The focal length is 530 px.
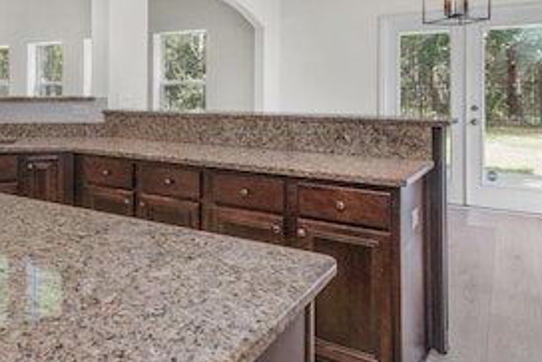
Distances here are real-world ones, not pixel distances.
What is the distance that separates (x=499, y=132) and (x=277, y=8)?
8.72ft

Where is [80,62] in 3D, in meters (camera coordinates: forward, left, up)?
(6.33, 2.44, 1.51)

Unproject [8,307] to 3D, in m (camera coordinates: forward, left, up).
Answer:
(0.76, 0.39, -0.19)

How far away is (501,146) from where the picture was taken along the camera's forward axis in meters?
5.98

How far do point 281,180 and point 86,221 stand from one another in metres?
1.24

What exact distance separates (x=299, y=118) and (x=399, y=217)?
924 mm

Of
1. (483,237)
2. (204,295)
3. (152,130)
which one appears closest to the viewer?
(204,295)

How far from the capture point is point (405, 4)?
19.5 feet

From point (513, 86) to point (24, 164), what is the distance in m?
4.81

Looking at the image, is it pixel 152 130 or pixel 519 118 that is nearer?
pixel 152 130

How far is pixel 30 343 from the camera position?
2.16 feet

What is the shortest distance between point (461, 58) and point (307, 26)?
1.64 m

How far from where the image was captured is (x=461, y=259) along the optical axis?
14.3 ft

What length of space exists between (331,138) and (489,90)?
11.7 ft

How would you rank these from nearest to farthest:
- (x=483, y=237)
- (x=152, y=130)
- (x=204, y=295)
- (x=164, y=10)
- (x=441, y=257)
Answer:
(x=204, y=295) → (x=441, y=257) → (x=152, y=130) → (x=483, y=237) → (x=164, y=10)

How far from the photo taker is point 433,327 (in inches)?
114

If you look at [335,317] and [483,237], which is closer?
[335,317]

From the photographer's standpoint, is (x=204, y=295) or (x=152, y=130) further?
(x=152, y=130)

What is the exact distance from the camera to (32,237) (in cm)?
112

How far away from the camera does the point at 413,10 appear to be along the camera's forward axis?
5.92m

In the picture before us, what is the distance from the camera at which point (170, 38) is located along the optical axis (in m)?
6.78

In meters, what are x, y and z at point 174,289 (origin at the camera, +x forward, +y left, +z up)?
(0.90, 0.17, -0.17)

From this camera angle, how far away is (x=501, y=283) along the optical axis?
392 centimetres
